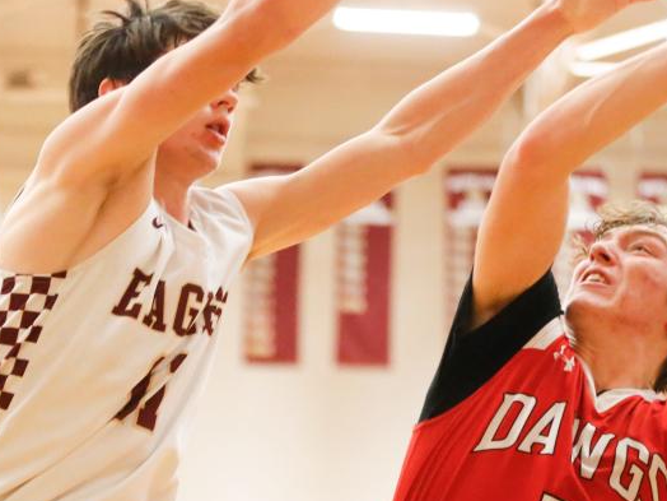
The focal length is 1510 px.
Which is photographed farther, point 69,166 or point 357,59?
point 357,59

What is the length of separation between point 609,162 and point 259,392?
397 cm

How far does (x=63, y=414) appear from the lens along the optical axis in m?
2.97

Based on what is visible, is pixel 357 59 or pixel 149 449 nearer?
pixel 149 449

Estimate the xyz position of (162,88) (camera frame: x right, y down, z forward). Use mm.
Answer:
(-316, -299, 2809)

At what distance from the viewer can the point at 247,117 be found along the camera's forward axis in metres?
14.1

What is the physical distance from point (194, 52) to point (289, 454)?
36.5 ft

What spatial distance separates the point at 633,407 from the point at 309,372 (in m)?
10.6

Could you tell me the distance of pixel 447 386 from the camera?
3238 mm

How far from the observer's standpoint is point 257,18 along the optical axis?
2.82m

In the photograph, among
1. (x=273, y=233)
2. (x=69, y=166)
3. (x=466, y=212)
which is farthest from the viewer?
(x=466, y=212)

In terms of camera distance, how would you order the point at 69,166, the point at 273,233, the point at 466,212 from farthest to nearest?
1. the point at 466,212
2. the point at 273,233
3. the point at 69,166

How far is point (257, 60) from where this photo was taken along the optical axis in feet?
9.46

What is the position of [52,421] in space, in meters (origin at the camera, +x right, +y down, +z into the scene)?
(-0.55, 0.33, 2.97)

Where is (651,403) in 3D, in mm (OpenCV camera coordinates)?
(714, 343, 3353)

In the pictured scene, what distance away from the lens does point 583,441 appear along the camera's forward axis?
3181 millimetres

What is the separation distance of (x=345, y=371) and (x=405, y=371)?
55cm

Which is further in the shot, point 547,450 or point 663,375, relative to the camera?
point 663,375

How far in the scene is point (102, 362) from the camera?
9.73 ft

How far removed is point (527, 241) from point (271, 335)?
34.7 ft

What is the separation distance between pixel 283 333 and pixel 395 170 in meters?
10.1

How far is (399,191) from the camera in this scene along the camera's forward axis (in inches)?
555

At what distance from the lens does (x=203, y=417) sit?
541 inches
